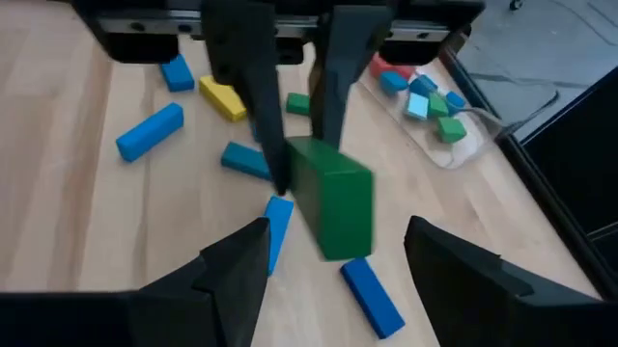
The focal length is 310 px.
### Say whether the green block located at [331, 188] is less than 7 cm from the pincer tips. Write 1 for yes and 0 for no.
1

